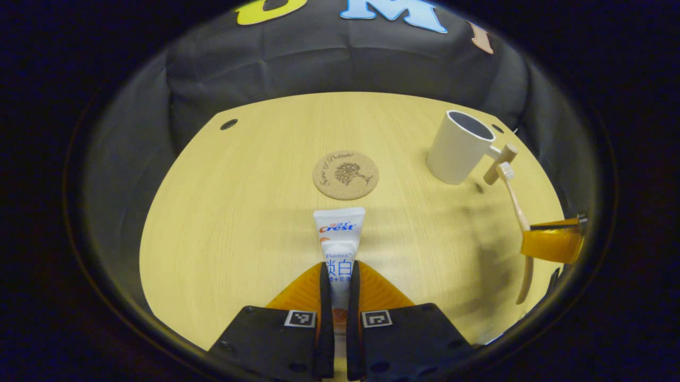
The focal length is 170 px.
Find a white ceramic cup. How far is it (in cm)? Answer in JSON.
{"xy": [464, 139], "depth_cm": 16.6}
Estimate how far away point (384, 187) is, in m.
0.235
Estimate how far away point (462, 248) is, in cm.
17.2
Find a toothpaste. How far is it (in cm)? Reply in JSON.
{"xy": [338, 222], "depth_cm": 16.1}
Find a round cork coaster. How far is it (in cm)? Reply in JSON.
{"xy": [346, 170], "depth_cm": 25.1}
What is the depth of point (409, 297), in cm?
14.4
